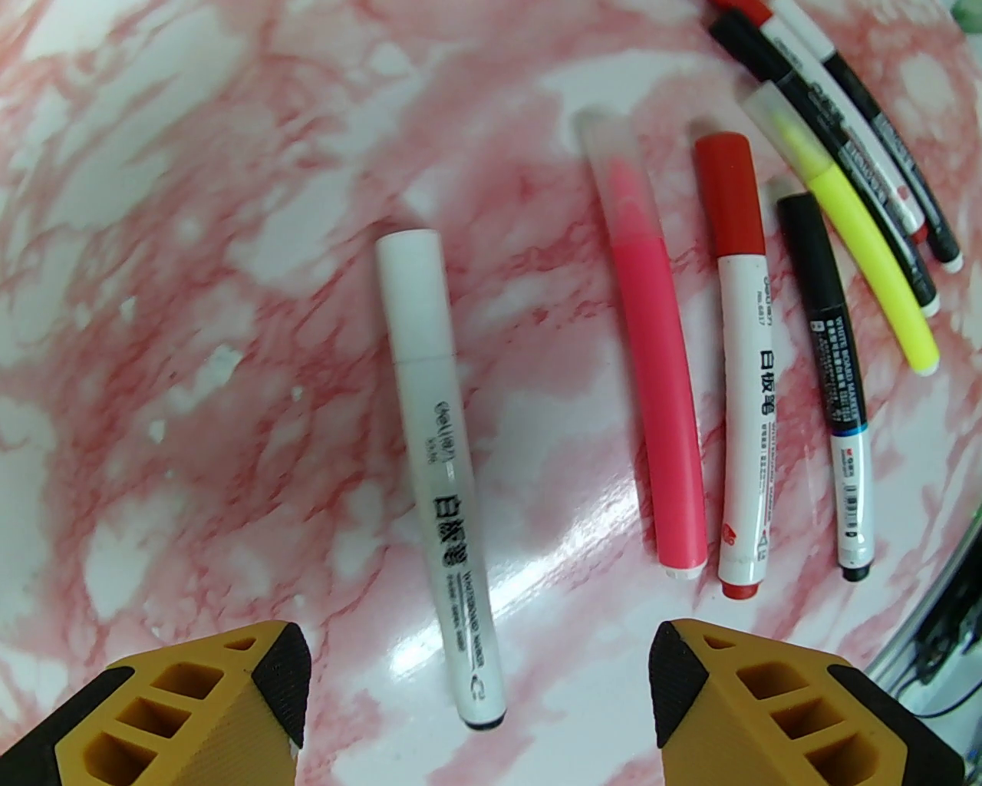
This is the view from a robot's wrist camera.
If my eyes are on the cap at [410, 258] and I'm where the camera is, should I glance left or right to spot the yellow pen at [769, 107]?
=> right
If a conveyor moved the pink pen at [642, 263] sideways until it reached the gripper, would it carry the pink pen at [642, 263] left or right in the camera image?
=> left
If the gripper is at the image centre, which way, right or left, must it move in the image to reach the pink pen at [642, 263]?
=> right
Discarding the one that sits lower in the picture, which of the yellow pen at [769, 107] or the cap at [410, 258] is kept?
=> the yellow pen
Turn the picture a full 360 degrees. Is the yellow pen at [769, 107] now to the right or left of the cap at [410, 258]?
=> right
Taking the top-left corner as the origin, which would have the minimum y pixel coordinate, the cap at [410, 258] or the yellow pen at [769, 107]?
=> the yellow pen
